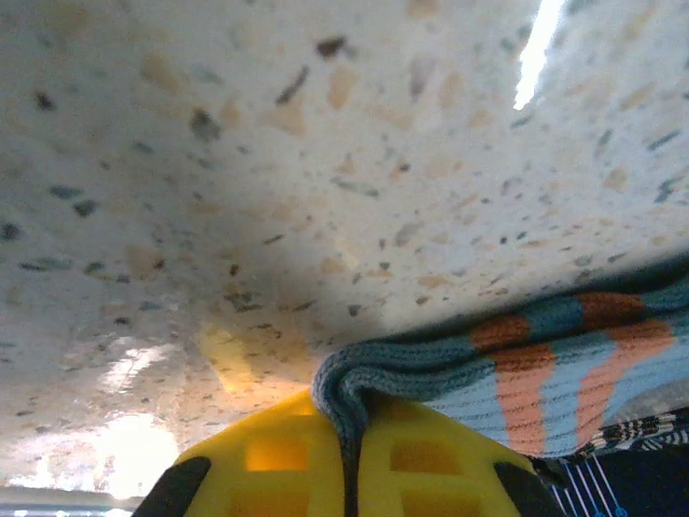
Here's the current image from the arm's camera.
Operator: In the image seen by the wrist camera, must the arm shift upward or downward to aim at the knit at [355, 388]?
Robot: up
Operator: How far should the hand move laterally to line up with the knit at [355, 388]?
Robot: right: 0.1 centimeters
